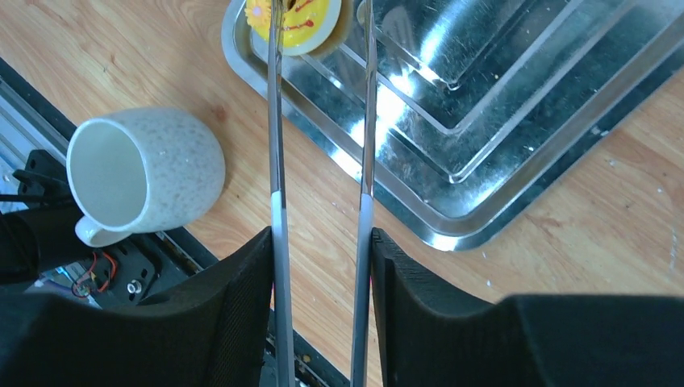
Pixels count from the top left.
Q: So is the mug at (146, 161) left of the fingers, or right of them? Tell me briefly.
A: Easy: left.
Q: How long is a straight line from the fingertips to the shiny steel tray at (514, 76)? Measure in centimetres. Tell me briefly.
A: approx 16.5 cm
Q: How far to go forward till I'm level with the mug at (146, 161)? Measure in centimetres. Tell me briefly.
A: That'd be 7.6 cm.
